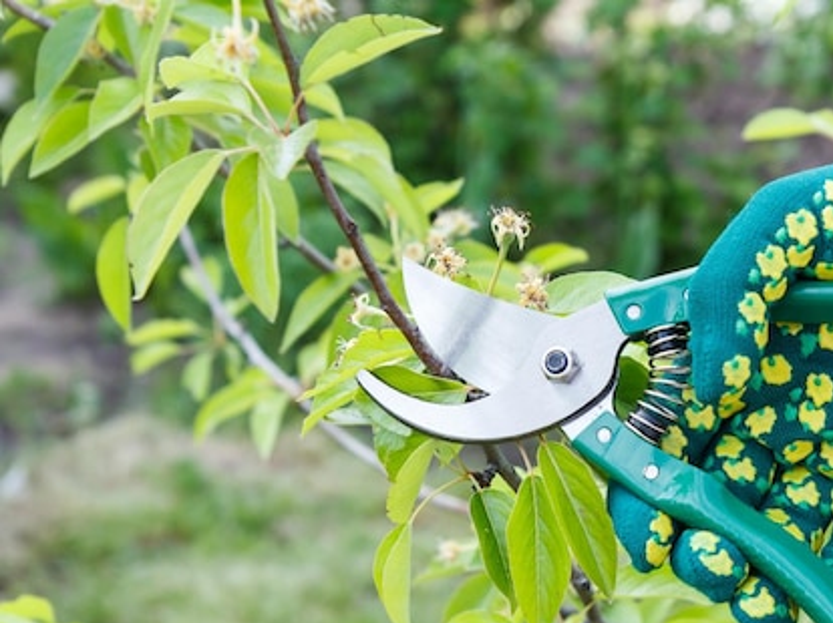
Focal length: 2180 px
[request] Depth to the shear blade at 522,380, please. In cm, please. Roughly is fine.
[reply] 62
[request] What depth would a depth sensor at the camera report for the pruning shears at 630,455 in cm? Roughly is fine.
[reply] 62
[request] From where this photo was taken, how far away is the point at 588,433 in cm? Roughly is fine.
[reply] 62
